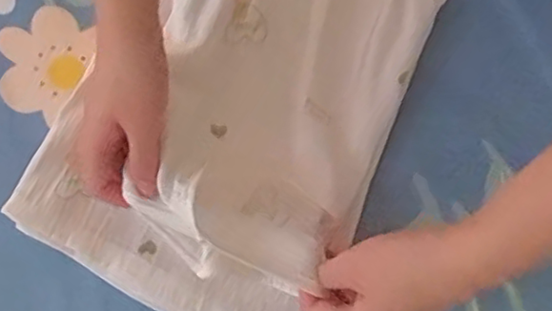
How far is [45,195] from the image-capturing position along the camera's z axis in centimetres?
42.4

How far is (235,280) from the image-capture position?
43.3 centimetres

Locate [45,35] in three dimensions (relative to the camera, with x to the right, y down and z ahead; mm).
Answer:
(-174, -90, 462)

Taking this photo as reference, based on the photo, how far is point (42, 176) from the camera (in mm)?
426

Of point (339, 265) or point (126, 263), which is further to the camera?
point (126, 263)

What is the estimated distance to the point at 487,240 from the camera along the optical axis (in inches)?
12.83

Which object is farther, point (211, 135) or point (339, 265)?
point (211, 135)

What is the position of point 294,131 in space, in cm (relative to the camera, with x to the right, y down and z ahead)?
(1.2, -1.7, 44.2)

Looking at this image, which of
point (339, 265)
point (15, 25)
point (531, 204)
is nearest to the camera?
point (531, 204)

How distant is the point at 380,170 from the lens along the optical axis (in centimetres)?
46.6

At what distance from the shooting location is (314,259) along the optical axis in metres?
0.392

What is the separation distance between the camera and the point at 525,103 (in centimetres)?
47.4

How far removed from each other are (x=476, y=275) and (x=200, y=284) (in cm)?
18.1

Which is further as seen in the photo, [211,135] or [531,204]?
[211,135]

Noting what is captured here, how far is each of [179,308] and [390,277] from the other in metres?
0.145

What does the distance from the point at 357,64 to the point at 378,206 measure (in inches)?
3.98

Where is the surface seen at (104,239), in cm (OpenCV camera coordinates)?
(-11.8, 5.8, 42.8)

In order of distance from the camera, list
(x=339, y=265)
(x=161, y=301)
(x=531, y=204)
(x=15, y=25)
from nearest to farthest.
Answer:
1. (x=531, y=204)
2. (x=339, y=265)
3. (x=161, y=301)
4. (x=15, y=25)

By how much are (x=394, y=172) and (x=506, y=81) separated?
0.349ft

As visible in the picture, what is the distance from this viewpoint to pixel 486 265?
1.058 ft

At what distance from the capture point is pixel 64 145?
0.429m

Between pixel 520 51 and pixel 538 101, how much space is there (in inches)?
1.58

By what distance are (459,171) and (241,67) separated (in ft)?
0.552
